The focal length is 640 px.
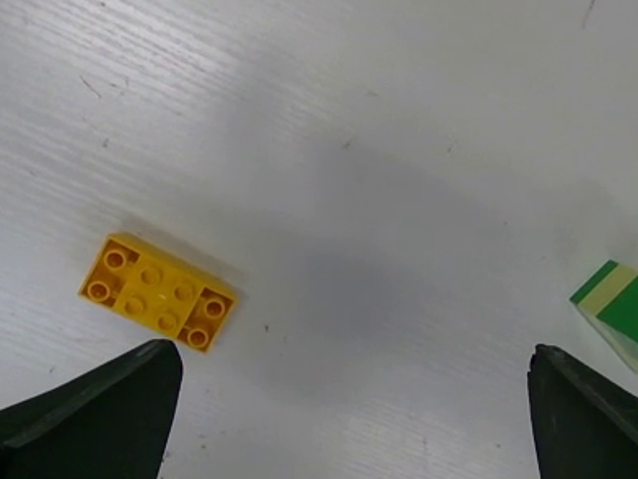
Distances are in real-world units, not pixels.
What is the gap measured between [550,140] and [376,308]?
12.2 centimetres

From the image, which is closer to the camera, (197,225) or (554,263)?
(197,225)

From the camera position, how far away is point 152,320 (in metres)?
0.295

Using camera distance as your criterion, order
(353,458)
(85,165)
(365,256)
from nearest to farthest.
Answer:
(85,165)
(365,256)
(353,458)

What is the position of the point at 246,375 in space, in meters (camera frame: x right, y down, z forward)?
(-0.037, 0.070, 0.326)

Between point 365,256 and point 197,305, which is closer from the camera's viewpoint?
point 197,305

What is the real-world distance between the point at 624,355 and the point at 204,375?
0.737 ft

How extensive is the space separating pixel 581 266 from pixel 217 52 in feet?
0.700

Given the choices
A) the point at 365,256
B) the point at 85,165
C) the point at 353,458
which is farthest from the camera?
the point at 353,458

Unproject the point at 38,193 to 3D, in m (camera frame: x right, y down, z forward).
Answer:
(-0.125, -0.020, 0.298)

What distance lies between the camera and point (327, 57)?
0.980 feet

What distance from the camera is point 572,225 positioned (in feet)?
1.077

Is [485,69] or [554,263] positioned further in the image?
[554,263]

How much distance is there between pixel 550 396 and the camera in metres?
0.122

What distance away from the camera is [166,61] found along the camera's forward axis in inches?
11.50

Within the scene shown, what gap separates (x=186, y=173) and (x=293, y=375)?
0.114 m

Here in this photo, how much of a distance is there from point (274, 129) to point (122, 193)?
2.95 inches

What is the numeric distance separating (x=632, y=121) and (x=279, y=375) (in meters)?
0.223

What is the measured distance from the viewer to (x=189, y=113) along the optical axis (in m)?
0.298

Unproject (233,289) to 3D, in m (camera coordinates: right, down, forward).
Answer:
(-0.041, 0.025, 0.316)

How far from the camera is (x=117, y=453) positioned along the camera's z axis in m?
0.117

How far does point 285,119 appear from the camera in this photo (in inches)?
11.91

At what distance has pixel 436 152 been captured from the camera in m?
0.313
